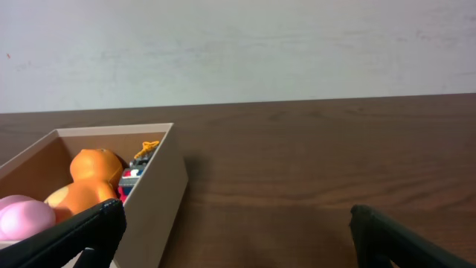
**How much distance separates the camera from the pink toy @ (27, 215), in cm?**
22.0 cm

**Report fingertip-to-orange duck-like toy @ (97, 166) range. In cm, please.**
29.0 cm

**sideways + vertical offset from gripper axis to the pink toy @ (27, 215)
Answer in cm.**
19.3 cm left, then 9.0 cm down

